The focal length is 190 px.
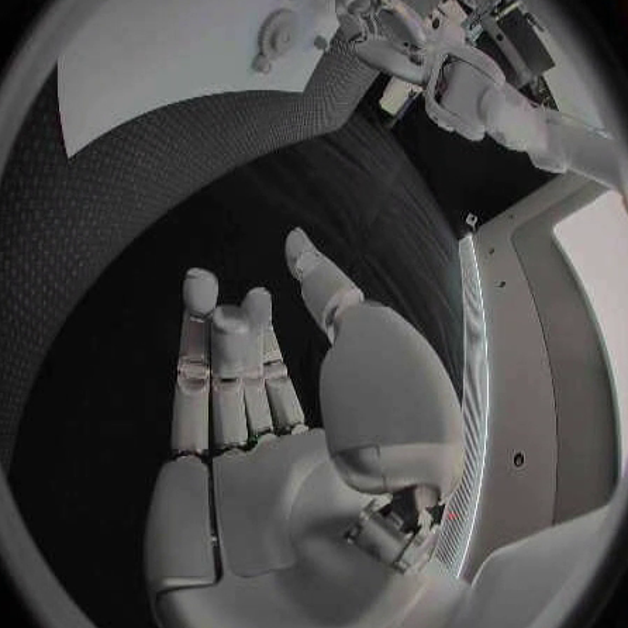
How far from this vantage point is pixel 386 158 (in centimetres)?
168.2

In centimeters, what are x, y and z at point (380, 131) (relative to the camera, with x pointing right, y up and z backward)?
(82.8, 179.6, -185.5)

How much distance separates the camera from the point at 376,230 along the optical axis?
1.220 metres

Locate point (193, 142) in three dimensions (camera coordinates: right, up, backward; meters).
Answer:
(-0.159, 0.186, -0.184)

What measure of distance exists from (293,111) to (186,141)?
0.255 metres

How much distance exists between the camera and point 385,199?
4.631ft

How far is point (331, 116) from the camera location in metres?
0.472

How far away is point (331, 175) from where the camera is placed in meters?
1.094

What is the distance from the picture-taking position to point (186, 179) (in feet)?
0.721

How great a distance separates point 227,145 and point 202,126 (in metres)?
0.076

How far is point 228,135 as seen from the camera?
0.233 metres

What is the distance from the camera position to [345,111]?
521mm

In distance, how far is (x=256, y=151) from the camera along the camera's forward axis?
0.334m

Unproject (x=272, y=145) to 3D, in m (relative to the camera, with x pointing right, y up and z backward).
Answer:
(-0.092, 0.309, -0.364)

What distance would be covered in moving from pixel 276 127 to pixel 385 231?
1139 millimetres
